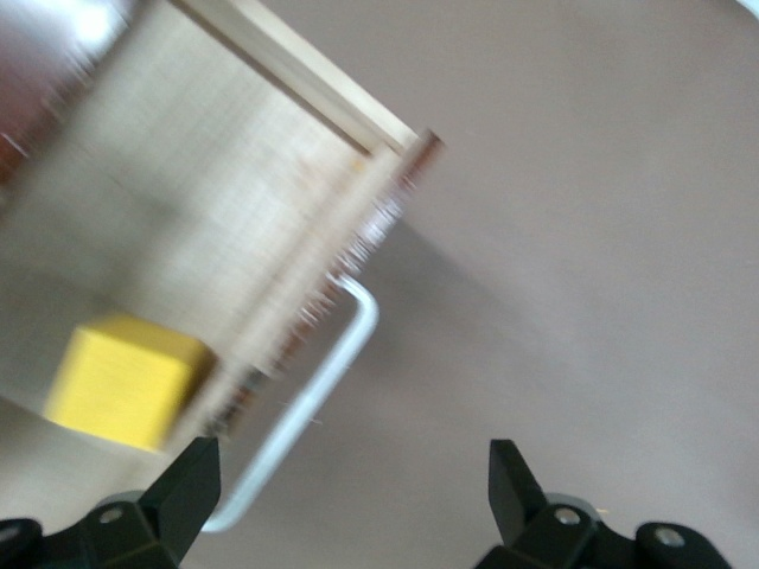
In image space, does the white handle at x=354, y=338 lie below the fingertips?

No.

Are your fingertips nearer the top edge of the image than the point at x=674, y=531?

Yes.

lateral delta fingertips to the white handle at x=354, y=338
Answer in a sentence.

In the left-right direction, the white handle at x=354, y=338 is displaced from the claw by 1.6 centimeters to the left.

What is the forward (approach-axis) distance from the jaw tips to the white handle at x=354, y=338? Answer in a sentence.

The forward distance from the fingertips along the tool axis to the white handle at x=354, y=338 is 24.8 centimeters.

